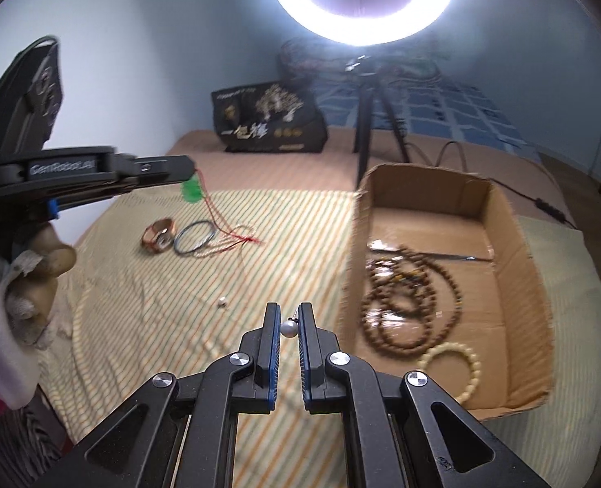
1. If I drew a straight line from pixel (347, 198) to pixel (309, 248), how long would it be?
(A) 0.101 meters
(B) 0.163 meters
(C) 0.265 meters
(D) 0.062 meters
A
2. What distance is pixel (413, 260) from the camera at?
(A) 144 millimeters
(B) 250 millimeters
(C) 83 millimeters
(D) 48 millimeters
B
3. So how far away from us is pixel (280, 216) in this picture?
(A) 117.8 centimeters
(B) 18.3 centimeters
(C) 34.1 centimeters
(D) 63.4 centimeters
C
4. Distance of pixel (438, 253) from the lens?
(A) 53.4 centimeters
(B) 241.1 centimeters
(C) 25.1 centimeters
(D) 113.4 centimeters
C
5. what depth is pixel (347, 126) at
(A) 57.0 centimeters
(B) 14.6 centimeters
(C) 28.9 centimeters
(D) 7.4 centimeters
A
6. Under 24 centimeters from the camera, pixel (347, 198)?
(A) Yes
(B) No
B
